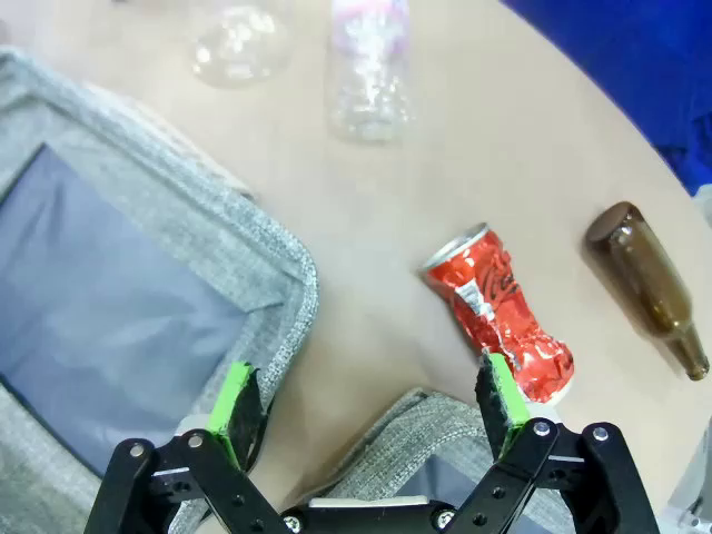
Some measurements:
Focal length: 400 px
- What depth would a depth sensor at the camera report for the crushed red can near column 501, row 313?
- About 0.235 m
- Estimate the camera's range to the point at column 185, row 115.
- About 0.258 m
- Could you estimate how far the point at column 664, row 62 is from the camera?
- About 0.244 m
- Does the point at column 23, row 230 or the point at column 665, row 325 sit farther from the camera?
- The point at column 665, row 325
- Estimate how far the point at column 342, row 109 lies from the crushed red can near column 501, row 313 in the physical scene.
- About 0.178 m
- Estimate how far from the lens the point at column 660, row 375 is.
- About 0.302 m
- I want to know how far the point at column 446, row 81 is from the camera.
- About 0.292 m
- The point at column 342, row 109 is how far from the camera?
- About 0.276 m
